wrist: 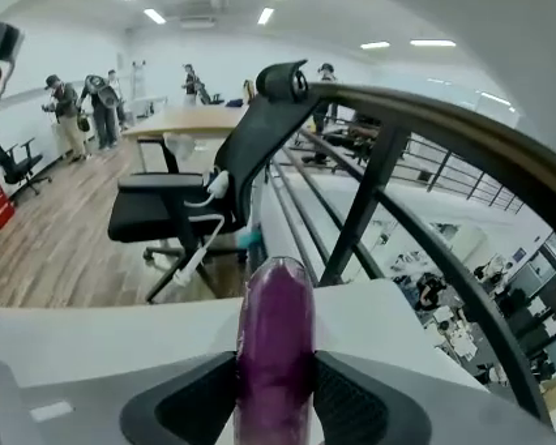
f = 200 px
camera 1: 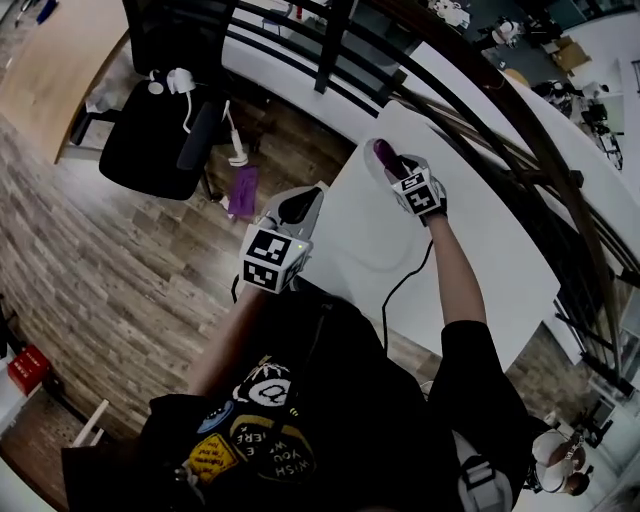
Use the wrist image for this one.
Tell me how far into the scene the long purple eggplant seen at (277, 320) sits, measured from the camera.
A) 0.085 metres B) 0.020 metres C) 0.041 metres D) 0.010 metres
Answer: A
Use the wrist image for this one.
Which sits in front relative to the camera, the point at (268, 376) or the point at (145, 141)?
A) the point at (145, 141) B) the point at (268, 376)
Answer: B
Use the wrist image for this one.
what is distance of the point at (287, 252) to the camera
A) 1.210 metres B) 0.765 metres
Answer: A
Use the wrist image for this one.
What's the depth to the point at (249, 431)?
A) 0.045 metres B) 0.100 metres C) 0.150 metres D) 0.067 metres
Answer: D
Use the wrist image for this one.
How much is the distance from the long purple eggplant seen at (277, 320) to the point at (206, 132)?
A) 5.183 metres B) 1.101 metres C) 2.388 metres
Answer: B
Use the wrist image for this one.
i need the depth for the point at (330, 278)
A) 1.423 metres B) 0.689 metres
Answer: B
